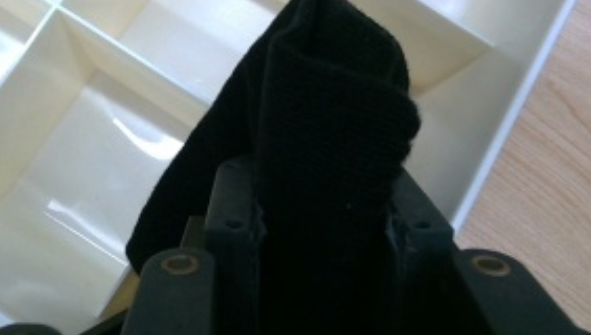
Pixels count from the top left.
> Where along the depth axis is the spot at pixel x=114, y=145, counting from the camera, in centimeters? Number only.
16.6
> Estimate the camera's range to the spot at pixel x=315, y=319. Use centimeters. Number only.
8.3
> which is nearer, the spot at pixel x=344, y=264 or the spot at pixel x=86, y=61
spot at pixel x=344, y=264
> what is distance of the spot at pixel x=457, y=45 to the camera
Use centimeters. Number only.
15.0
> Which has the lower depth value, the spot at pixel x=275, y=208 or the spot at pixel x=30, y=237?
spot at pixel x=275, y=208
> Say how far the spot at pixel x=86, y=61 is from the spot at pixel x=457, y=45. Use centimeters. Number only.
12.7
